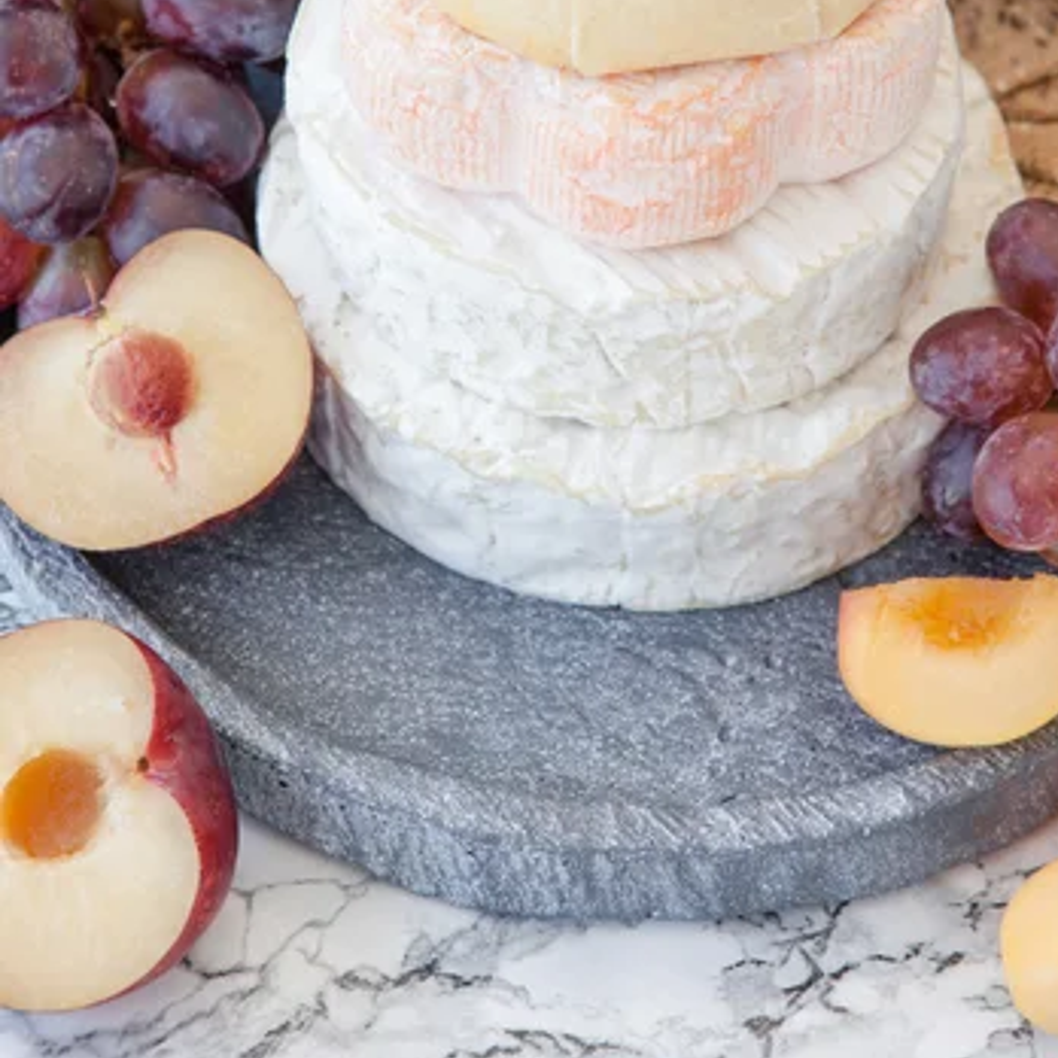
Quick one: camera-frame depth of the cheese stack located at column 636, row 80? The cheese stack located at column 636, row 80 has a depth from the camera of 58.1 cm.
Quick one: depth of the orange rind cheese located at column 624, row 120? The orange rind cheese located at column 624, row 120 has a depth from the camera of 57.8 cm.
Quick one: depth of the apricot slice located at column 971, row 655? The apricot slice located at column 971, row 655 has a depth from the camera of 59.0 cm.
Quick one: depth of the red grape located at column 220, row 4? The red grape located at column 220, row 4 has a depth from the camera of 64.4 cm.
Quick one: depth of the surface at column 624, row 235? The surface at column 624, row 235 has a depth from the camera of 59.1 cm.
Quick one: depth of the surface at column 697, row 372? The surface at column 697, row 372 has a depth from the camera of 60.2 cm.
